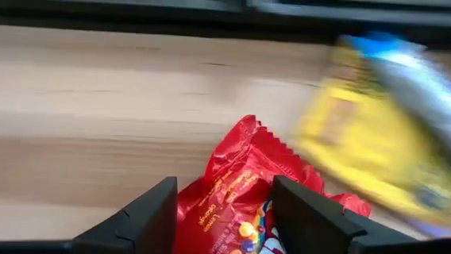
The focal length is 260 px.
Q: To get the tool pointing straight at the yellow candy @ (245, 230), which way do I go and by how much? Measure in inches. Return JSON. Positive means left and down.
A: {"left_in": -0.2, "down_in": 0.3}
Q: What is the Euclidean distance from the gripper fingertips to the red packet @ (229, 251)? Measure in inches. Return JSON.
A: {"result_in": 1.0}
